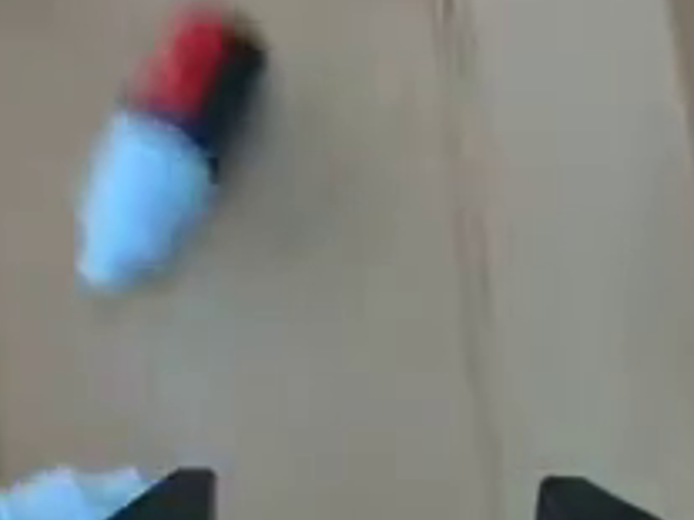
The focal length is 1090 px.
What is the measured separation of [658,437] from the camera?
182mm

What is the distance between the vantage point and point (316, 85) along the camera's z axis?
0.205 meters

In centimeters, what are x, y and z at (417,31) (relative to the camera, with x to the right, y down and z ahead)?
(1.3, -4.3, 21.0)

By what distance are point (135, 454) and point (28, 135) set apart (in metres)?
0.063

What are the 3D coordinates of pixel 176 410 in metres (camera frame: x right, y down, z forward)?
(-0.029, 0.025, 0.179)

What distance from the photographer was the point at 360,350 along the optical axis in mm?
185

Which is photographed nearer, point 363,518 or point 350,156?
point 363,518

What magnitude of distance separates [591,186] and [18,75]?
10.7 cm

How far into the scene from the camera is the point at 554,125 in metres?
0.204

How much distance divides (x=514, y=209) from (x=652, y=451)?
4.8cm

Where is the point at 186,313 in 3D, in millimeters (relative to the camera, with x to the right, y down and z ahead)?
(-28, 9, 186)

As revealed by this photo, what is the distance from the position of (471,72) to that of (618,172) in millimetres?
33

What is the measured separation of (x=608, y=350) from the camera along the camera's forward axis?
0.615 feet

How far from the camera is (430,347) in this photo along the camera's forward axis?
0.610ft

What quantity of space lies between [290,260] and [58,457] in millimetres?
52

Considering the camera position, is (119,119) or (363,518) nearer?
(363,518)

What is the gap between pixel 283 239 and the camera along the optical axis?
0.192 metres

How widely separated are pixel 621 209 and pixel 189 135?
7.8 cm

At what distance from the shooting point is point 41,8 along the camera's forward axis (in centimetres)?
20.8

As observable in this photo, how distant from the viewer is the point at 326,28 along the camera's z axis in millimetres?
210
